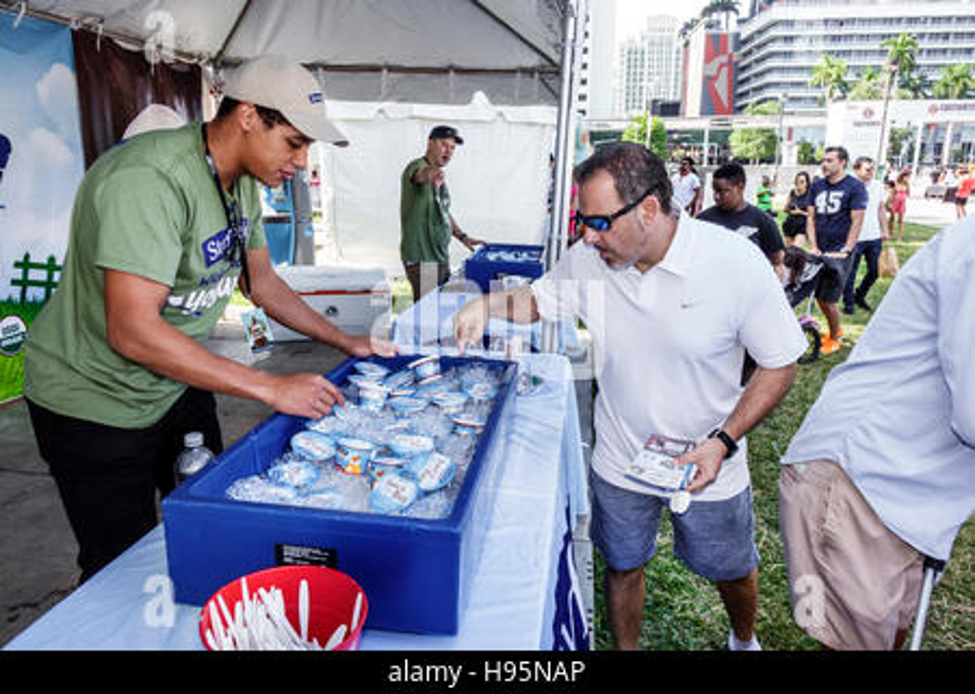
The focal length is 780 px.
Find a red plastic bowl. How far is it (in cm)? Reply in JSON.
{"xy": [319, 603], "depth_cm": 106.2}
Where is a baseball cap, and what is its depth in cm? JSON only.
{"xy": [284, 94], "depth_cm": 140.3}
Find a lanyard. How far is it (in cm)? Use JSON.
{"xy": [232, 222], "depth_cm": 155.7}
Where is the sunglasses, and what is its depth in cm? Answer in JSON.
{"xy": [609, 220], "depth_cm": 154.8}
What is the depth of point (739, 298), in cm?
159.6
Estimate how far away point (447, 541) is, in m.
1.04
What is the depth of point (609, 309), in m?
1.72
